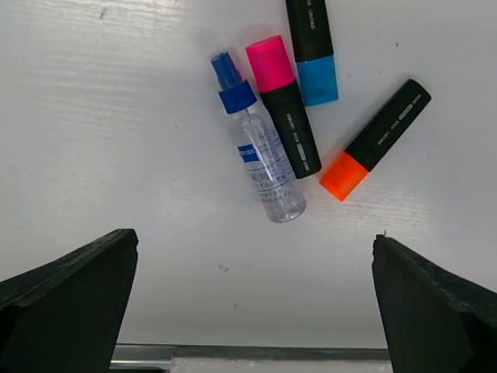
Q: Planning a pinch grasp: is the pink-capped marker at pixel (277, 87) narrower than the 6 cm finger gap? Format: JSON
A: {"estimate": true}
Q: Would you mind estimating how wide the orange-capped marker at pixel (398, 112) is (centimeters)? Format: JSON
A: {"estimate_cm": 2.4}
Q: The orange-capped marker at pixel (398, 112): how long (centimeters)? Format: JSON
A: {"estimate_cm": 10.3}
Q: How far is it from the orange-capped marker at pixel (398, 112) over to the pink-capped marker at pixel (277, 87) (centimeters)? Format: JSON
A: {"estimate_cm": 9.4}
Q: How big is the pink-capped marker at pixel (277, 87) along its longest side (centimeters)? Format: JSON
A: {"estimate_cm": 10.5}
